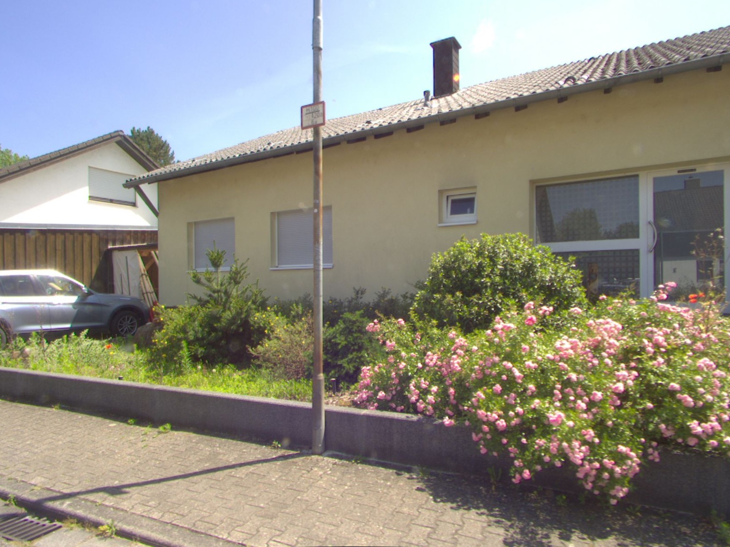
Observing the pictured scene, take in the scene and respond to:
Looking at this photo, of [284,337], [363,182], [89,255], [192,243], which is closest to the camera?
[284,337]

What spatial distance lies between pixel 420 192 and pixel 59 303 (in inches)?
317

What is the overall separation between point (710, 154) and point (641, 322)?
4119 millimetres

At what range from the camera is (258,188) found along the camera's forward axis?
33.2ft

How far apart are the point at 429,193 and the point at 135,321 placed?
7.84 meters

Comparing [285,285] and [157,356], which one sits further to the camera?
[285,285]

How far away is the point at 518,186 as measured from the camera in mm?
7273

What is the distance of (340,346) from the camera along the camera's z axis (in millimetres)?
5583

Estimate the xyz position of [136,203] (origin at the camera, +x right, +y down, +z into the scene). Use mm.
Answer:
(-9310, -2739, 18050)

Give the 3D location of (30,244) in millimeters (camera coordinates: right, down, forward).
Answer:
(-9022, -747, 11833)

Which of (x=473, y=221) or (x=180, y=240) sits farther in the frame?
(x=180, y=240)

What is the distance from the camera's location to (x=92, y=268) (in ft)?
43.4

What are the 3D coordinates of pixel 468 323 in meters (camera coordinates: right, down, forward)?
(1.03, 0.48, 4.49)

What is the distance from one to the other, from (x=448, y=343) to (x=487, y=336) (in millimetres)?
366

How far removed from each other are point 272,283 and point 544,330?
23.3 ft

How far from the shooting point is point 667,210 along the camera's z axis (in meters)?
6.61

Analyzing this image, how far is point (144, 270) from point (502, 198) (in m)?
11.4

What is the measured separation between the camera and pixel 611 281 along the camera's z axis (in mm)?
6968

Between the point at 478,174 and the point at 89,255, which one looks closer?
the point at 478,174

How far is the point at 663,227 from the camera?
261 inches

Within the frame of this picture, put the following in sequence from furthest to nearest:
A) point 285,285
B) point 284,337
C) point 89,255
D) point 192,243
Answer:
point 89,255 > point 192,243 > point 285,285 > point 284,337

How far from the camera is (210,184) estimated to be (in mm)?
10847

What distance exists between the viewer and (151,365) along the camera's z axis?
23.4ft
